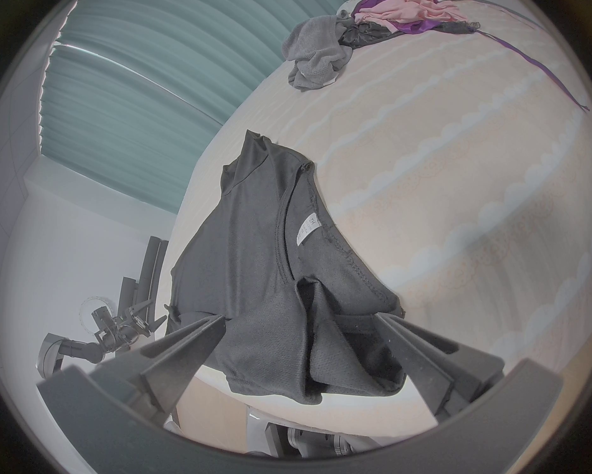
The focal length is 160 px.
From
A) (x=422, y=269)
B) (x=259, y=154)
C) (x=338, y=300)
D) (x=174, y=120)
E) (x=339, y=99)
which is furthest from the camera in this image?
(x=174, y=120)

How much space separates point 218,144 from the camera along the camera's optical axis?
764 millimetres

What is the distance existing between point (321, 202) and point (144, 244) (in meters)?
2.583

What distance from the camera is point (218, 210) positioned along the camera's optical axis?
353 millimetres

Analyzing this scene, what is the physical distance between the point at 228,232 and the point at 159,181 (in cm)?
230.2

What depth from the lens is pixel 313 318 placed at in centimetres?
11.6

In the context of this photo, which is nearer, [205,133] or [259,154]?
[259,154]

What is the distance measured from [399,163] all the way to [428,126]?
0.054 m

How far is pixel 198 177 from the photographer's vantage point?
0.830 metres

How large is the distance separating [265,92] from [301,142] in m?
0.622

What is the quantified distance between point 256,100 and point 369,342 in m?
0.910

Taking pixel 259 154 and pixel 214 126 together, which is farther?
pixel 214 126

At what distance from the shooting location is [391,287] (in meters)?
0.103

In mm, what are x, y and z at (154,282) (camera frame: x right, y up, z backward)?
(-1807, -578, -1642)

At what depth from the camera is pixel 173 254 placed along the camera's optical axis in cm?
63.2

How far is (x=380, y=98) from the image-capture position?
157 mm

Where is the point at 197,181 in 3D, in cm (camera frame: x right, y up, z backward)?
(-53.9, 30.5, -78.5)

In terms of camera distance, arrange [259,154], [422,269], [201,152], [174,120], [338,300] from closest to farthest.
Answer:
[422,269], [338,300], [259,154], [174,120], [201,152]

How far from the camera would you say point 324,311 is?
114mm

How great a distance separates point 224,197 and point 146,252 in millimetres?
2287

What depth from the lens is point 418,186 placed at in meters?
0.109

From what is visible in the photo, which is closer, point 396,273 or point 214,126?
point 396,273

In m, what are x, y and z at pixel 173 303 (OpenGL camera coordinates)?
(-0.387, -0.211, -0.423)
